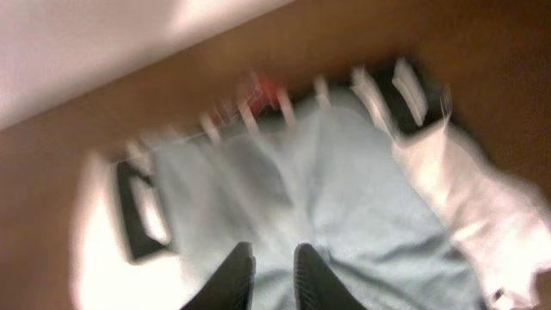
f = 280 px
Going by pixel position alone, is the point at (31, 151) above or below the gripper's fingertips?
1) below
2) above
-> 2
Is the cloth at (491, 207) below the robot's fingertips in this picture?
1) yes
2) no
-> 2
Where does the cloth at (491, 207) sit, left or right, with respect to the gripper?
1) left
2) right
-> 2
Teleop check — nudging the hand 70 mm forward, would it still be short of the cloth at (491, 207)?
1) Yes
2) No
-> 1
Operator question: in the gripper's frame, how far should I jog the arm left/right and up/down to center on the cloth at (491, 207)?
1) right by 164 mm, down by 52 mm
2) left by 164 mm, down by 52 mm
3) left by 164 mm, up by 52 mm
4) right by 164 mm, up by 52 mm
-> 1
